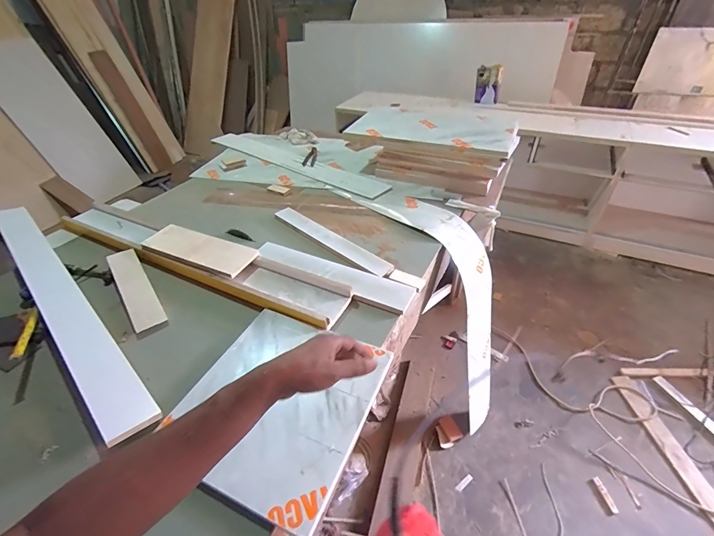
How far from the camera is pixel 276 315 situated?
97.0cm

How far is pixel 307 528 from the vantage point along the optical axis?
60.3cm

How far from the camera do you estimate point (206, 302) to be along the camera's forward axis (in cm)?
120.5

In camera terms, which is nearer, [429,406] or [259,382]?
[259,382]

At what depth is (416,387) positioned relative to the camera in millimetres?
1752

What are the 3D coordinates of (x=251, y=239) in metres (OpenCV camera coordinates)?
(-0.411, -0.111, 1.384)

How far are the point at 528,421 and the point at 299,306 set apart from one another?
4.124 ft

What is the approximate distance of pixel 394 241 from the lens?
1291 millimetres

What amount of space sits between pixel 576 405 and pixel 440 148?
134.8 cm

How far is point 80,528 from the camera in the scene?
0.304 metres

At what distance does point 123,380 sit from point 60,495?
96.9 centimetres

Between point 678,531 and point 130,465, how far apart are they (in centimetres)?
181.1

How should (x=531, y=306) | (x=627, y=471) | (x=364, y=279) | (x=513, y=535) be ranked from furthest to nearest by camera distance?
(x=531, y=306), (x=627, y=471), (x=513, y=535), (x=364, y=279)

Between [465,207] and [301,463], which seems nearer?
[301,463]

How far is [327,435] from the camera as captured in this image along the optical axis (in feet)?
2.387

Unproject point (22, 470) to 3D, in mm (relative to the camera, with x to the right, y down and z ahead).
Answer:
(-745, 450, 789)

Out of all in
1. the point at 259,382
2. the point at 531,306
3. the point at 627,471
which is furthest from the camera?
the point at 531,306

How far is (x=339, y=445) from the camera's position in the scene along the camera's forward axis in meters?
0.703

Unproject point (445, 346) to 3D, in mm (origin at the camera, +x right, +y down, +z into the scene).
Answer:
(498, 439, 1984)

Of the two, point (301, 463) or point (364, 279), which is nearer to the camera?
point (301, 463)

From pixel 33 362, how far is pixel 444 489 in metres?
1.430

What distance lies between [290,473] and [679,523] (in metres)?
1.530

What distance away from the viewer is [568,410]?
5.412ft
